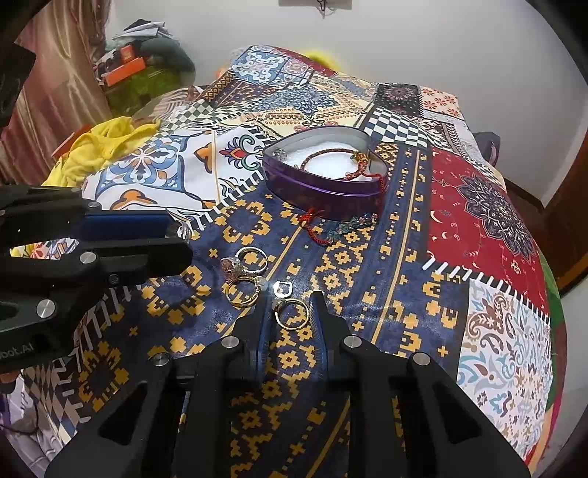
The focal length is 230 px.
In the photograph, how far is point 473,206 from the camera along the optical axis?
0.511 ft

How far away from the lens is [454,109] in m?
0.428

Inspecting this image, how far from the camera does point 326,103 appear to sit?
0.276 metres

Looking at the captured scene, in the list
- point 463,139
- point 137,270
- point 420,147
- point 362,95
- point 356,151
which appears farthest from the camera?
point 362,95

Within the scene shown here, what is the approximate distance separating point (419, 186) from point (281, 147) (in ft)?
0.428

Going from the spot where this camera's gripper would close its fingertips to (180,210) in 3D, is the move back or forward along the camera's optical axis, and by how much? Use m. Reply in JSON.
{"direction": "forward", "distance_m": 0.024}

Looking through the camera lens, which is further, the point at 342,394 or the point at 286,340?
the point at 286,340

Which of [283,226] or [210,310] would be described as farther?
[283,226]

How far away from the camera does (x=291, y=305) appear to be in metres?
0.121

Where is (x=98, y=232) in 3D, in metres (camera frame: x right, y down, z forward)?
(-0.092, -0.005, 0.083)

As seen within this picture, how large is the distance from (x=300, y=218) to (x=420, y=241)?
88 millimetres

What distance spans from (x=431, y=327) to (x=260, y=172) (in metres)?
0.185

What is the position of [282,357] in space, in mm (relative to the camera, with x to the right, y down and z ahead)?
(-2, 55, 100)

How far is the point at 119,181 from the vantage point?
6.02 inches

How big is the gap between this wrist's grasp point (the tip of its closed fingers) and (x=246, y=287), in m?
0.027

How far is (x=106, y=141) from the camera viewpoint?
414 mm

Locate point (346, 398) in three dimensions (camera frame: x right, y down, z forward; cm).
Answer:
(2.7, 7.0, 8.3)

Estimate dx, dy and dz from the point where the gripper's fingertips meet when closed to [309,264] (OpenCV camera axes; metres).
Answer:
(0.013, -0.023, 0.008)

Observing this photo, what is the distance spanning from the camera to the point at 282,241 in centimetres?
15.1

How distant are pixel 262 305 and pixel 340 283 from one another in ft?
0.157

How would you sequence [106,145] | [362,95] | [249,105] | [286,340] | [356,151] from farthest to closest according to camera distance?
[362,95]
[106,145]
[249,105]
[356,151]
[286,340]

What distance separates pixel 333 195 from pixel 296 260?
0.161 ft

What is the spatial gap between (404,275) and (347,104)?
0.870ft

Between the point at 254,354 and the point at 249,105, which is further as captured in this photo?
the point at 249,105

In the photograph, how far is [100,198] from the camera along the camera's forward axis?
13.9cm

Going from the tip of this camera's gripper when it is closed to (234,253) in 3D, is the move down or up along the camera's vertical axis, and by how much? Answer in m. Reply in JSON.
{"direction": "up", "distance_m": 0.030}

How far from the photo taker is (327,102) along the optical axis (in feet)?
0.914
